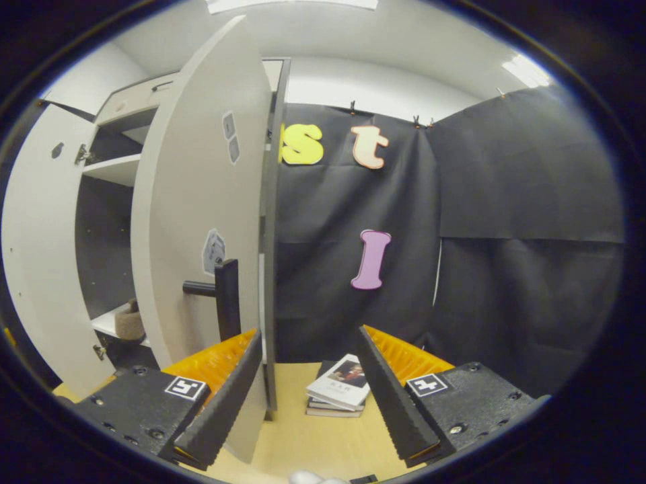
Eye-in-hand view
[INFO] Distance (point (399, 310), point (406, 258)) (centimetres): 28
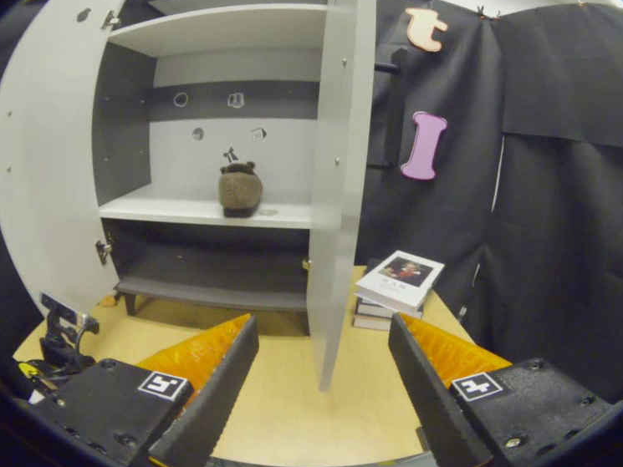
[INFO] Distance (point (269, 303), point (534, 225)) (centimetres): 96
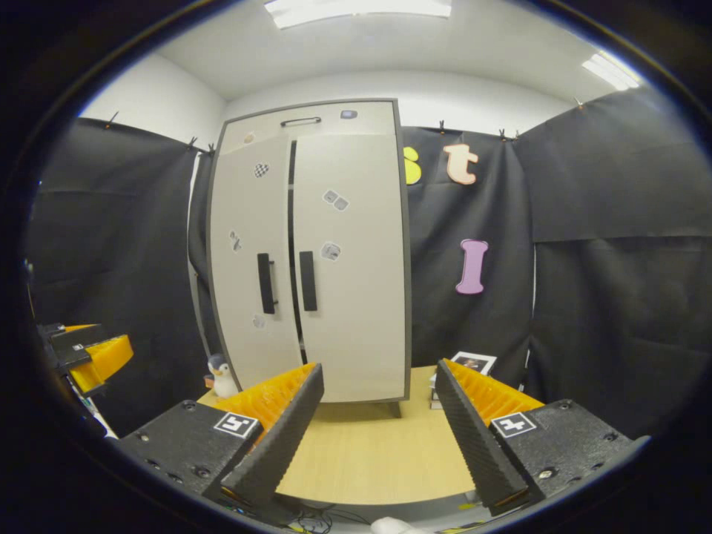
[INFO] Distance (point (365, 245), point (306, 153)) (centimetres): 30
